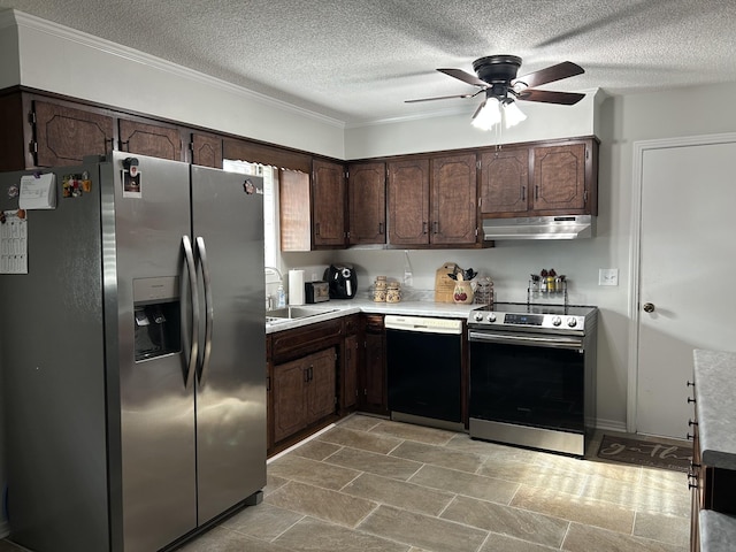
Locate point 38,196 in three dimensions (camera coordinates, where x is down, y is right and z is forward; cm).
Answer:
(-35, -142, 242)

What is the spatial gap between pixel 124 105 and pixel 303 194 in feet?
5.71

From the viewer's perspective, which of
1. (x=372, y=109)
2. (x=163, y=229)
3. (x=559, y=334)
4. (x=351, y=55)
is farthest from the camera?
(x=372, y=109)

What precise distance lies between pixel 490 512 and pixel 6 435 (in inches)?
96.0

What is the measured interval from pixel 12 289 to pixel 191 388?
3.09 feet

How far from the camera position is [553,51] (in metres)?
3.04

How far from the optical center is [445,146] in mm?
4426

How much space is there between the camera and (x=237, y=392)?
9.41 ft

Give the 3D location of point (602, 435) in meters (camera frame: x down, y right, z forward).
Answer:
(1.16, 1.71, 4.10)

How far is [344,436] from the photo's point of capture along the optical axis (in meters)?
4.07

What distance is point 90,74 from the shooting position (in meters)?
2.83

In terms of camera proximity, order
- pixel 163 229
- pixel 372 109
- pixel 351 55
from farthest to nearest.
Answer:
1. pixel 372 109
2. pixel 351 55
3. pixel 163 229

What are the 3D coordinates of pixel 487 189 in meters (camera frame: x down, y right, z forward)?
(-0.66, 0.90, 4.23)

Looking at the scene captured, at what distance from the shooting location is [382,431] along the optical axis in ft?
13.7

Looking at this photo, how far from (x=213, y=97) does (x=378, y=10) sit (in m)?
1.45

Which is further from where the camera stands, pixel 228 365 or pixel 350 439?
pixel 350 439

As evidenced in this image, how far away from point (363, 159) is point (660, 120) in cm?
226

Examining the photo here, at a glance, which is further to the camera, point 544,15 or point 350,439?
point 350,439

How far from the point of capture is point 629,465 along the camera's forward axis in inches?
140

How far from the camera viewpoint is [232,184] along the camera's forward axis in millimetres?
2809

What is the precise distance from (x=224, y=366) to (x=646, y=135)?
3.27 meters

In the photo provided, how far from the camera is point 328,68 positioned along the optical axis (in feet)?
11.0

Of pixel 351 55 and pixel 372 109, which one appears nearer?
pixel 351 55
